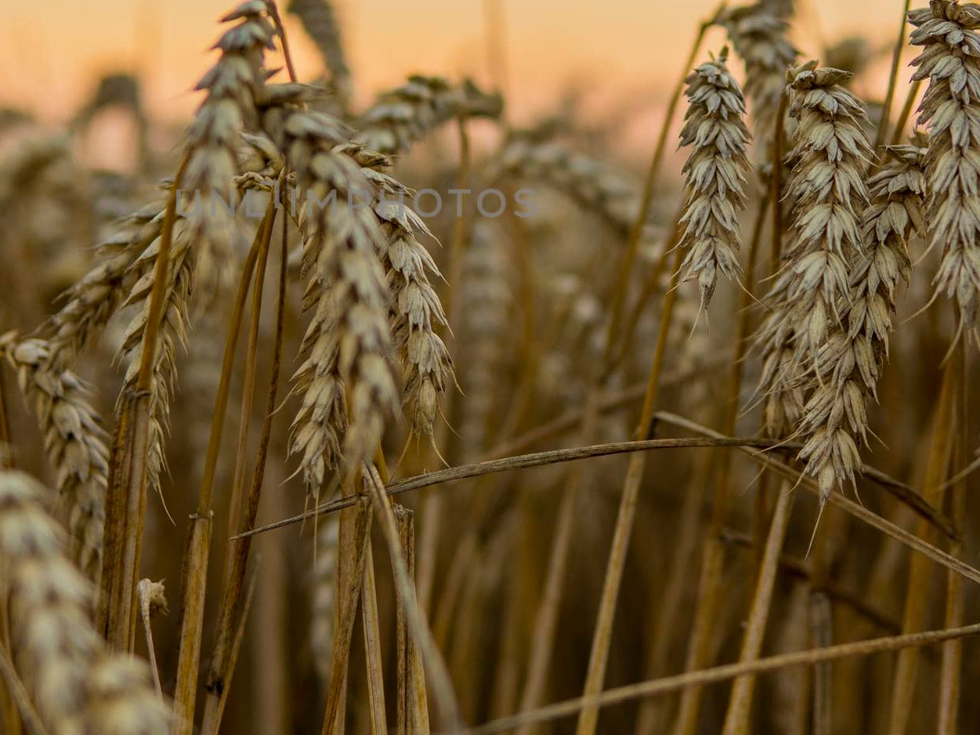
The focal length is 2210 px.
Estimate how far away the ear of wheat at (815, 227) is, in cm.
57.2
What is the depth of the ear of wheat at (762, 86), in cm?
69.8
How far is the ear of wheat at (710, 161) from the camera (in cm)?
58.1
